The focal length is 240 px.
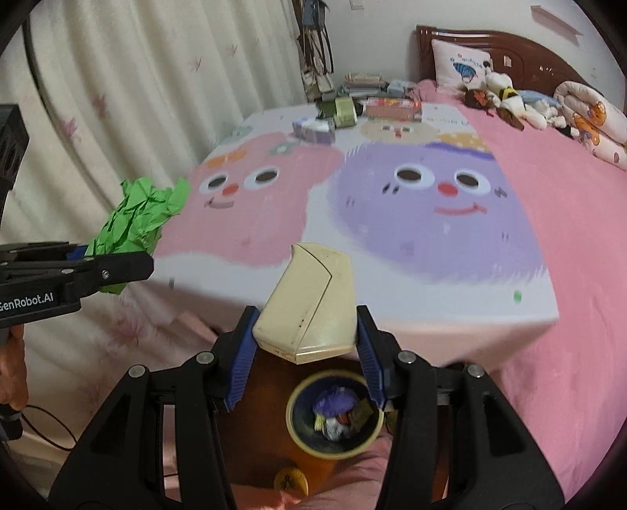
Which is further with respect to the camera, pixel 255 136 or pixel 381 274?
pixel 255 136

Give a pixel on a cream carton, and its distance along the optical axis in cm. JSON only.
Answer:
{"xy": [309, 302], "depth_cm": 11.3}

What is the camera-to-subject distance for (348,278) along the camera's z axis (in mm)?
129

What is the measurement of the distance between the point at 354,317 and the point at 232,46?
1.033m

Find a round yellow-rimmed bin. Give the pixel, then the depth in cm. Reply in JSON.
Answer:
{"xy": [335, 416], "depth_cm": 57.7}

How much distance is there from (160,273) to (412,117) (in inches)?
22.47

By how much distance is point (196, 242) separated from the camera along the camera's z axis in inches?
12.42

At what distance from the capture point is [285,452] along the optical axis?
0.598m

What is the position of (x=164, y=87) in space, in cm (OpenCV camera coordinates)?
(-41.1, -46.0, 49.2)

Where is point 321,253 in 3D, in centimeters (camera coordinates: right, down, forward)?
(0.8, 0.3, 13.8)

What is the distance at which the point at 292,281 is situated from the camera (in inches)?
4.68

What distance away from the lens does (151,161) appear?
0.509 meters

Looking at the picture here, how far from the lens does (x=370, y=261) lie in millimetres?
233

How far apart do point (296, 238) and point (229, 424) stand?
820 mm

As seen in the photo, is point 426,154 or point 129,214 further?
point 426,154

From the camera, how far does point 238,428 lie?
2.195 feet

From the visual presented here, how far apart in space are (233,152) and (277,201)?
0.257 meters

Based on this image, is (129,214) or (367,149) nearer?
(129,214)

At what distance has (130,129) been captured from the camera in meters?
0.419
